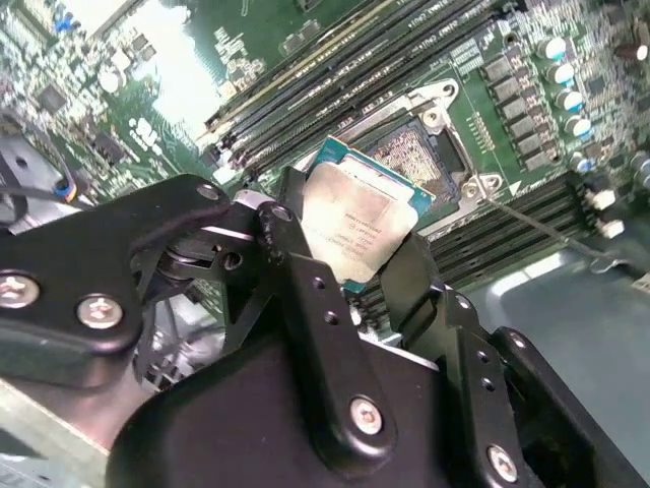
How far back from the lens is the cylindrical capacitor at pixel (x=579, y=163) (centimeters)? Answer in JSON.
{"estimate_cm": 19.9}
